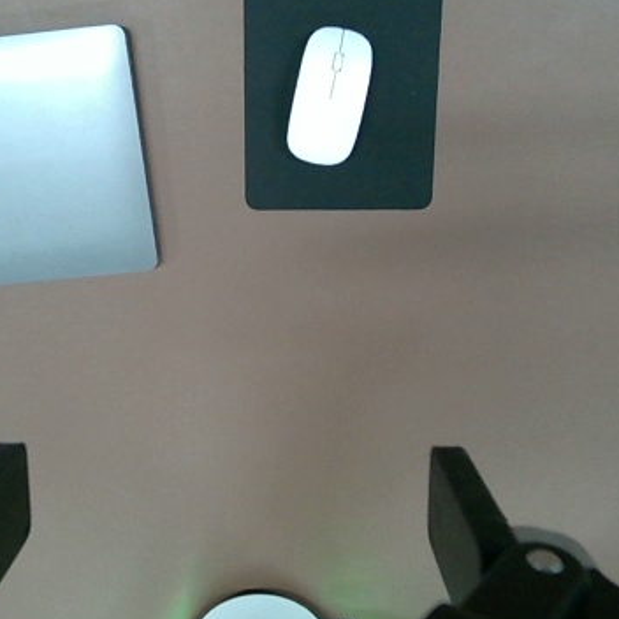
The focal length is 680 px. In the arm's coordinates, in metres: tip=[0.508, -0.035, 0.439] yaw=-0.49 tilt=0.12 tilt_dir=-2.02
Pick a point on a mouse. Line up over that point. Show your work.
Mouse: at (333, 80)
Where the gripper would land: (256, 188)
Error right in the picture ≈ 0.066 m
Error up in the picture ≈ 0.092 m
Picture right, in the arm's axes = (cos(yaw), sin(yaw)) = (cos(-0.49), sin(-0.49)) = (0.882, -0.471)
Picture up, in the arm's axes = (-sin(yaw), cos(yaw)) = (0.471, 0.882)
Move = error right × picture right + error up × picture up = 0.066 × (0.882, -0.471) + 0.092 × (0.471, 0.882) = (0.102, 0.050) m
Target = tip + move = (0.508, -0.035) + (0.102, 0.050) = (0.610, 0.015) m
Distance to move = √(0.102² + 0.050²) = 0.114 m
Lined up to begin with (within 0.02 m)? 0.114 ≥ 0.02, so no
